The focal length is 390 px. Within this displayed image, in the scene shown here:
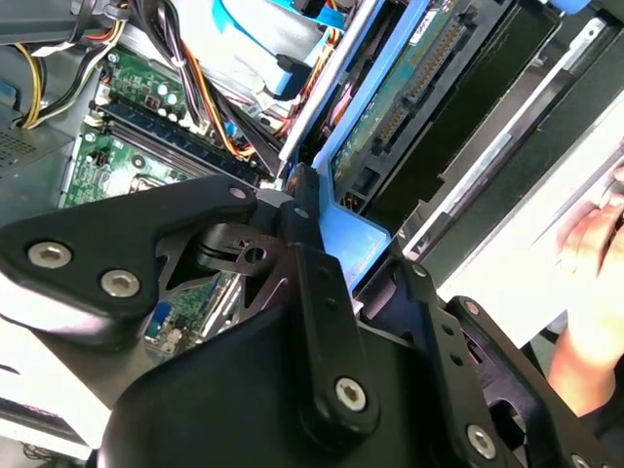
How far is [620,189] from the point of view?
353mm

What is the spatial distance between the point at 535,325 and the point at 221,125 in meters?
0.408

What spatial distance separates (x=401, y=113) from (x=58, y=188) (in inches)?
13.79

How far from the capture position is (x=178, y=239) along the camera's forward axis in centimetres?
9.0

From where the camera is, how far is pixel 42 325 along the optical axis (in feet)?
0.202

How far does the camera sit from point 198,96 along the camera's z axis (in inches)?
10.37

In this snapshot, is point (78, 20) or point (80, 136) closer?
point (78, 20)

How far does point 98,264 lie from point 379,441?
0.189 ft

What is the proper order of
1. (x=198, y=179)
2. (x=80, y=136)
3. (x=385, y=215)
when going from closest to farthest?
(x=198, y=179) < (x=385, y=215) < (x=80, y=136)

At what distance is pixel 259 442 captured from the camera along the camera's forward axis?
5.7 cm

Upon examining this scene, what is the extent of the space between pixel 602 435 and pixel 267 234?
0.638 metres

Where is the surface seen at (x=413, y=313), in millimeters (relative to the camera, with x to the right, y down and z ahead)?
(27, 21, 101)

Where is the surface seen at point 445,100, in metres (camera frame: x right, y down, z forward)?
(0.043, -0.042, 0.124)

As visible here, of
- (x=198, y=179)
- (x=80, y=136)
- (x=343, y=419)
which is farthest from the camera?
(x=80, y=136)

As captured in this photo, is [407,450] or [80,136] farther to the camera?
[80,136]

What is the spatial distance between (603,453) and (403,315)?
0.051 meters

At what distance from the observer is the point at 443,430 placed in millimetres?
68

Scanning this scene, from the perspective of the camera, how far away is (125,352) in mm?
67

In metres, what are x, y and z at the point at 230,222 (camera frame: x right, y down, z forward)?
(-0.021, -0.002, 0.103)

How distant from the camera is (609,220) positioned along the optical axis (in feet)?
1.126

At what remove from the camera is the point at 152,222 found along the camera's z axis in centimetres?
8.2

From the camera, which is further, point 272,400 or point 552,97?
point 552,97

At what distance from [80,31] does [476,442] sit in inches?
11.15
